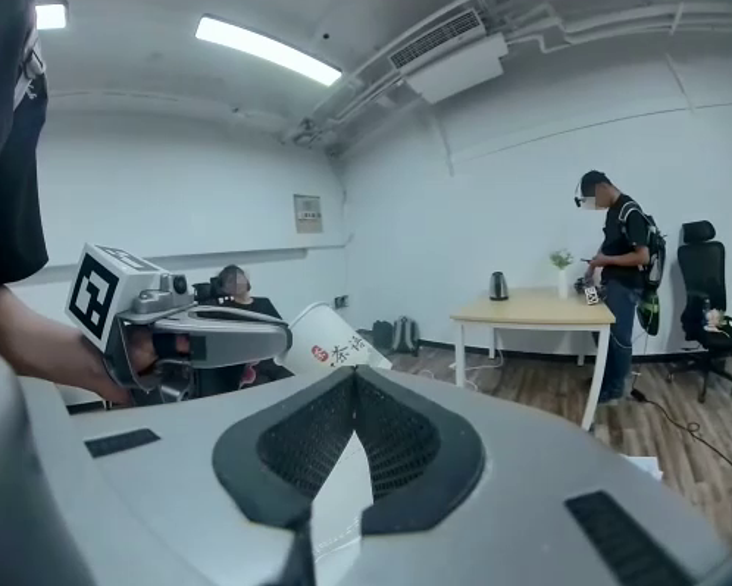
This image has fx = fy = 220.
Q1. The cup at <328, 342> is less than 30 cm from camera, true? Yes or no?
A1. Yes.

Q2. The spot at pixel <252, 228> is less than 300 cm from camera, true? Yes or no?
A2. Yes.

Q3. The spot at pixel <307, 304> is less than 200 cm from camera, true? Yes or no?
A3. No.

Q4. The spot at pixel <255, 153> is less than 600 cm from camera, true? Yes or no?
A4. Yes.

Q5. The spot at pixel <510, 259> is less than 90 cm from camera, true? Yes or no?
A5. No.

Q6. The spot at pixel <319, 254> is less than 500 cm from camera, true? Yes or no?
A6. Yes.

